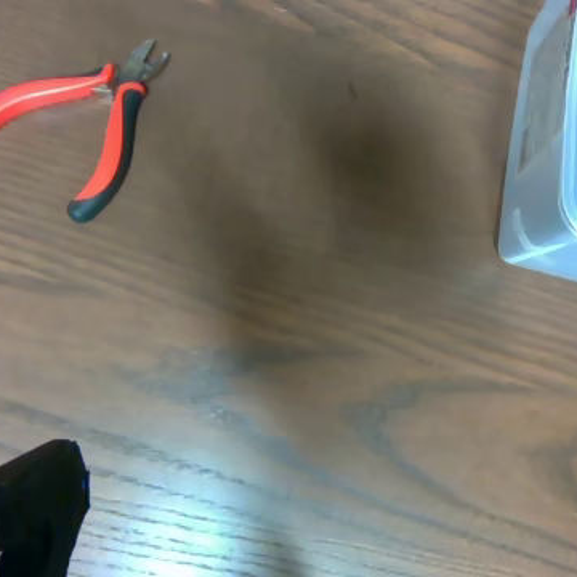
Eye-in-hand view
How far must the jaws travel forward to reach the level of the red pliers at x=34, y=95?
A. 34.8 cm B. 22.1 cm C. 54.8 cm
B

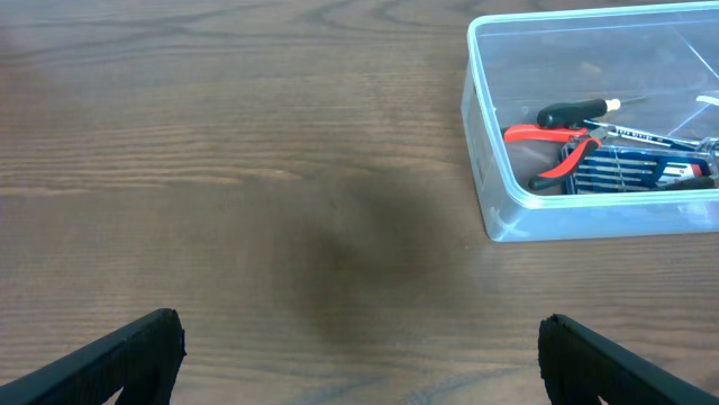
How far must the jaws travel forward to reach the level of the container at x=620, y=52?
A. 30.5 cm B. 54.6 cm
A

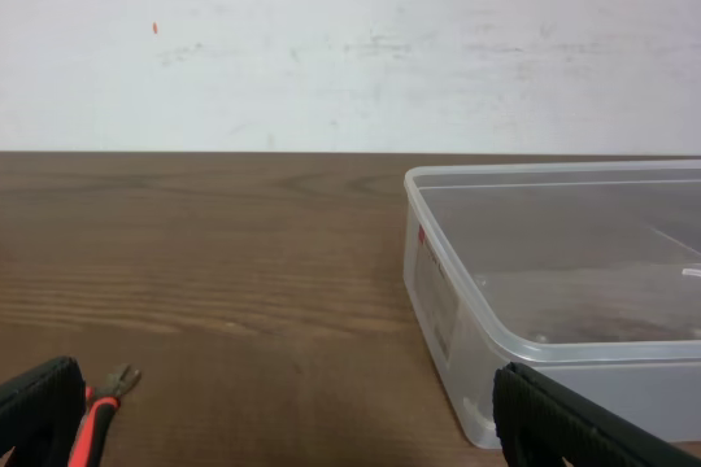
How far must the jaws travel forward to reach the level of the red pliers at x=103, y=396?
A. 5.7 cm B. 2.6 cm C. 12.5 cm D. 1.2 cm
C

